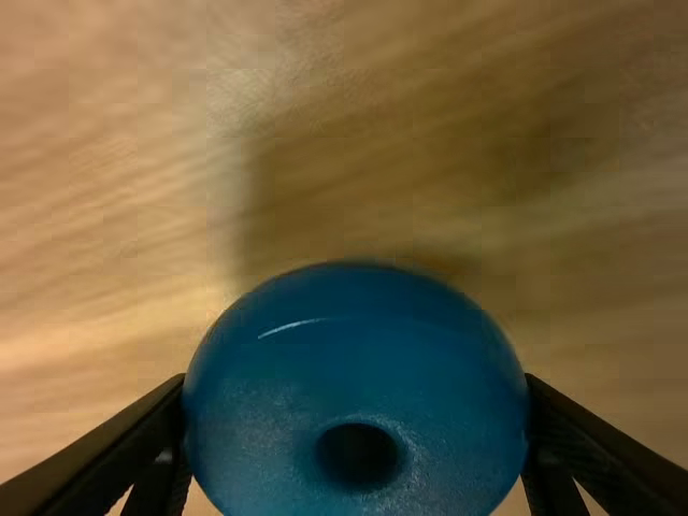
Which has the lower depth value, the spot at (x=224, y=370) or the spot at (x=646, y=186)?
spot at (x=224, y=370)

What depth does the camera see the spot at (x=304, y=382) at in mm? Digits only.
68

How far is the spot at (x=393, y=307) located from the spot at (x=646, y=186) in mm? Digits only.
67

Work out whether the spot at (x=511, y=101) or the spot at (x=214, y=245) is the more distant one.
spot at (x=214, y=245)

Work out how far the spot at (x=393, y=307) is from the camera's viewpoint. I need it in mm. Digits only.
67

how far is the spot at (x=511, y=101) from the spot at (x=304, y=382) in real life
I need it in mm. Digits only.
67

